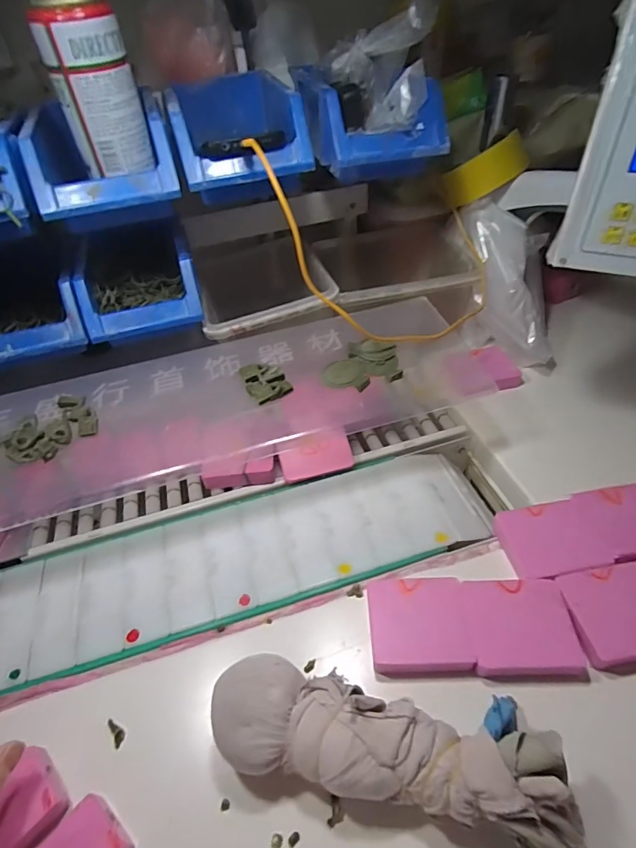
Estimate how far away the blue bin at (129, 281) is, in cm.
52.8
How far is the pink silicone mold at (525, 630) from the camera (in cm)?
35.8
